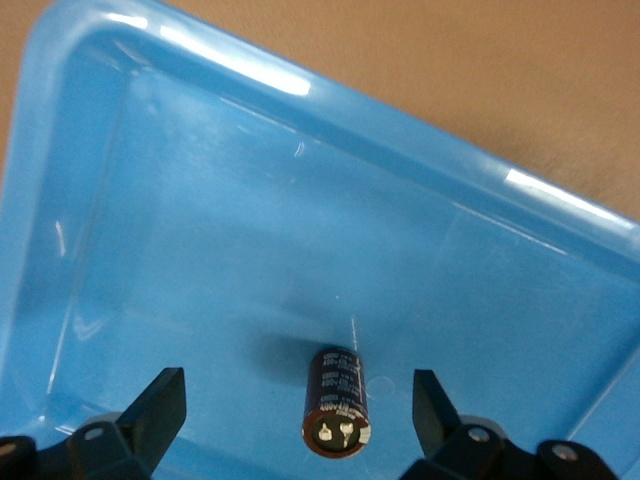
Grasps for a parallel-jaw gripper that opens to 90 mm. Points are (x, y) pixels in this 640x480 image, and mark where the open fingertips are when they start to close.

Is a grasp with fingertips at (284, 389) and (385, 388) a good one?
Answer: Yes

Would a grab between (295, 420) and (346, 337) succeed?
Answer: Yes

